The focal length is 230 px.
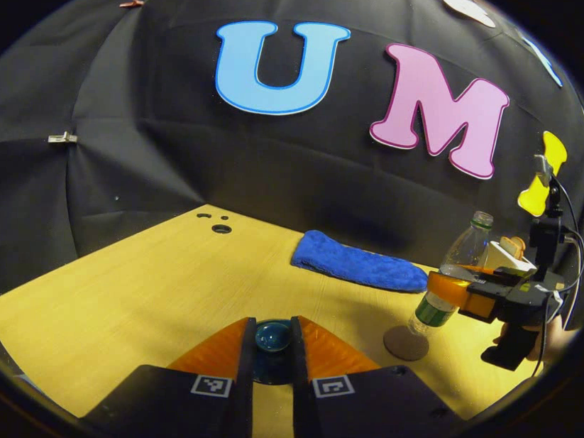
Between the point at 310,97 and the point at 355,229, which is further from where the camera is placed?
the point at 355,229

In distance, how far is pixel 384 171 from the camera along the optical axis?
50.4 cm

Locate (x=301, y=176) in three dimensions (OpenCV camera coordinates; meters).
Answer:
(0.026, -0.122, 0.565)

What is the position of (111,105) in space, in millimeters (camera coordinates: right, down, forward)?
(-571, -426, 468)

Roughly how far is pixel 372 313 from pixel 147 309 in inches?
15.60

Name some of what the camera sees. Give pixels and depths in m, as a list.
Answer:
- coaster (406,343): 0.305 m
- lid (272,335): 0.122 m

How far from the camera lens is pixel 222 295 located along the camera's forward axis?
361 mm

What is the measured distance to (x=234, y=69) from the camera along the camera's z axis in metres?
0.43

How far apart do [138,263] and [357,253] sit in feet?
1.74

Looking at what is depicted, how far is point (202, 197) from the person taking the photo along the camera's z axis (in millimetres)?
682

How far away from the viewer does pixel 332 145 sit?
19.82 inches

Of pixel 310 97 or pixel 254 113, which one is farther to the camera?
pixel 254 113

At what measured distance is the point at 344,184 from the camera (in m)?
0.55

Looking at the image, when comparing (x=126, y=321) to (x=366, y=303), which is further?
(x=366, y=303)

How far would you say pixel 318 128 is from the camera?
1.606ft

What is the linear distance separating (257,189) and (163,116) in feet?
1.30

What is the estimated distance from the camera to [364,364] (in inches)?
3.20

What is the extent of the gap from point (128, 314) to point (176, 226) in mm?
357
